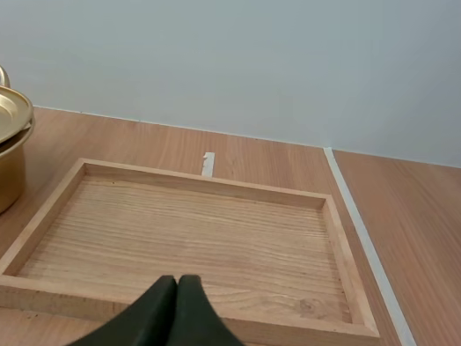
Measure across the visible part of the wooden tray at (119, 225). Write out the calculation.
Real size ≈ 26.0 cm
Edges: (22, 229), (359, 277)
Apparent size = √((359 − 22)² + (277 − 229)²) = 340 px
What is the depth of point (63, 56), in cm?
42.9
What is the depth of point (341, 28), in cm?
39.3
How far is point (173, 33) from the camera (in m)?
0.406
